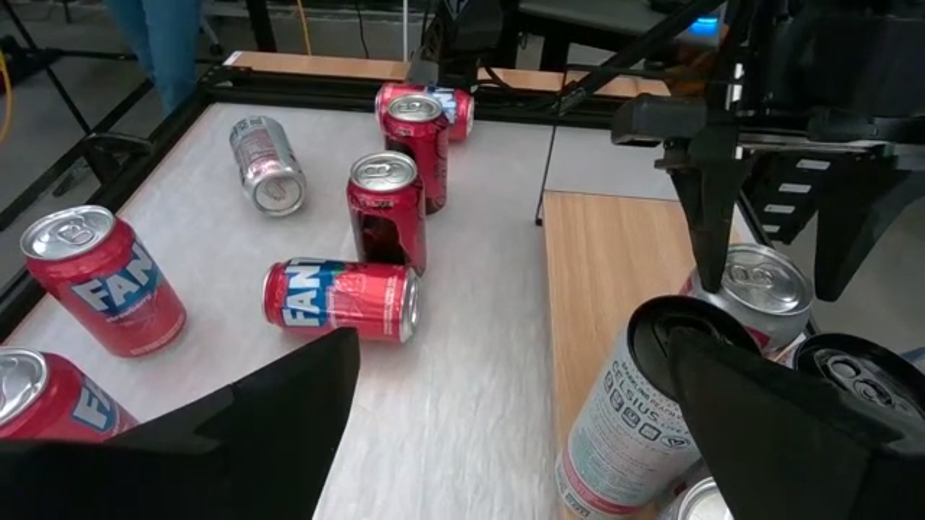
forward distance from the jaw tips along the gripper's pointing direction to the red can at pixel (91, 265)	197 mm.
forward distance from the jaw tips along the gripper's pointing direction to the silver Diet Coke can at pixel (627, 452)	73 mm.
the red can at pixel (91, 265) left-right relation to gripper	Left.
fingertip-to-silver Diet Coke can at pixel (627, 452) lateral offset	Right 63 mm.
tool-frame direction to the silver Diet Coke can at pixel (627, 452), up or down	Down.
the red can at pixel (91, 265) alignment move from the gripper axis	Left 265 mm, then down 52 mm.
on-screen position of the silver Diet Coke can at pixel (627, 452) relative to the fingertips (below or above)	Below.
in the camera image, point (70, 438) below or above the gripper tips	Below.
